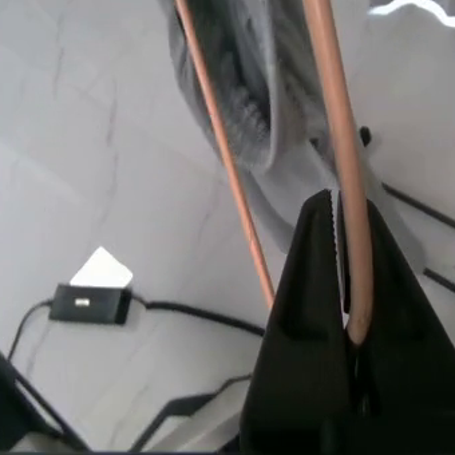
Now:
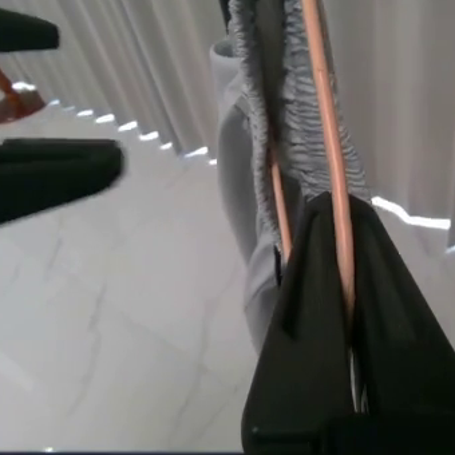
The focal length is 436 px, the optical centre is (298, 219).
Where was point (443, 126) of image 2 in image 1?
out of view
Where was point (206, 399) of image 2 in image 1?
[227, 211]
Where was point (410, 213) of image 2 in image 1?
[449, 12]
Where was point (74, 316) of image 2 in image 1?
[90, 131]
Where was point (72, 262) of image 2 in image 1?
[79, 75]
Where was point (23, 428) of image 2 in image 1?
[61, 235]
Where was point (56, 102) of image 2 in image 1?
out of view
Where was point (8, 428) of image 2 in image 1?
[48, 235]
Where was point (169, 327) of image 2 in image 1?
[185, 141]
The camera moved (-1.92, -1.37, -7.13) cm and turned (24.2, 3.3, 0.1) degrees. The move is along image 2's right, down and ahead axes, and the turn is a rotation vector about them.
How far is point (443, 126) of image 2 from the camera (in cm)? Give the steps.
Same point in image 1: out of view, so can't triangulate
Estimated depth ≈ 127.8 cm
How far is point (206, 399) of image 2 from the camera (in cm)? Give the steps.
Same point in image 1: (227, 211)
Lens distortion: small
Without the rotation = (227, 211) rotated by (-24.2, -3.3, -0.1) degrees = (193, 407)
Disparity in x = 193 - 206 = -13 px
Pixels from centre = 193 - 298 = -105 px
Depth = (focal length · move right - pixels from centre · move ahead) / disparity = (436 · (-1.92) - (-105) · (-7.13)) / (-13) = (-837.12 - 748.65) / (-13) = -1585.77 / (-13) = 122.0 cm
